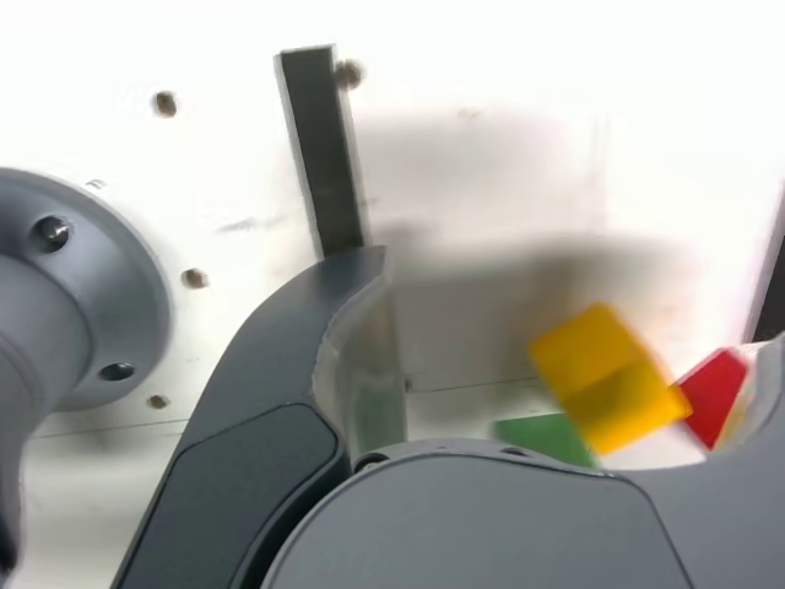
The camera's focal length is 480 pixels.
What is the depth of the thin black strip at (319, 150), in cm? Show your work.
Actual size ≈ 2.0 cm
Endpoints: (294, 156), (348, 145)
Size in pixels = √((348 - 294)² + (156 - 145)²) = 55 px
Depth = focal length · actual size / size in pixels = 480 · 2.0 / 55 = 17.5 cm
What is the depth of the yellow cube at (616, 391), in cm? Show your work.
Actual size ≈ 5.4 cm
Endpoints: (569, 322), (644, 433)
Size in pixels = √((644 - 569)² + (433 - 322)²) = 134 px
Depth = focal length · actual size / size in pixels = 480 · 5.4 / 134 = 19.3 cm
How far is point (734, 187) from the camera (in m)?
0.187
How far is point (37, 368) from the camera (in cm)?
15.1
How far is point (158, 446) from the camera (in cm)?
23.5
